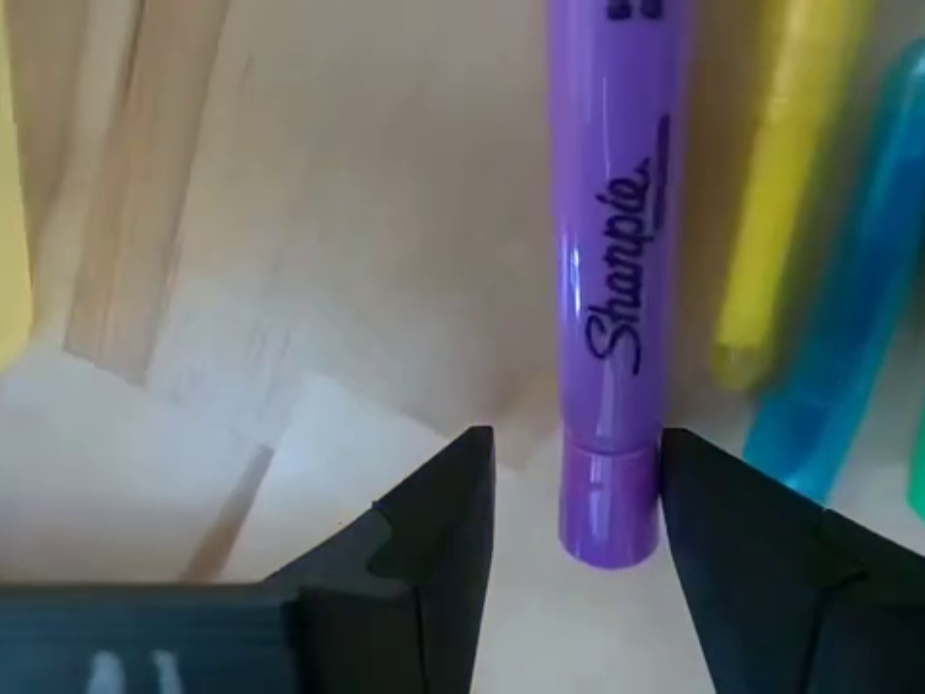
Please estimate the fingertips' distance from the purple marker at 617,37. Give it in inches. 2.6
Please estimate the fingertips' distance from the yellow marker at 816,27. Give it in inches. 2.8
